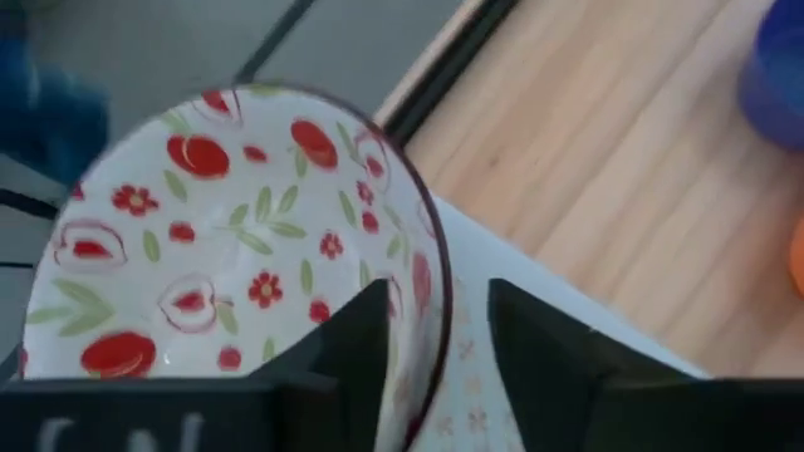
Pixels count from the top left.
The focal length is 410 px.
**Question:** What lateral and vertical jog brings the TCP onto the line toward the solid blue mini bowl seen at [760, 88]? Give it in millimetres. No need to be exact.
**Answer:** 213 mm to the right; 53 mm up.

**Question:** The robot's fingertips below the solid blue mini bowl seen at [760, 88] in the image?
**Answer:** Yes.

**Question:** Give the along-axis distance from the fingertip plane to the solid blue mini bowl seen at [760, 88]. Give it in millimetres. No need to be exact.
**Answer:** Approx. 173 mm.

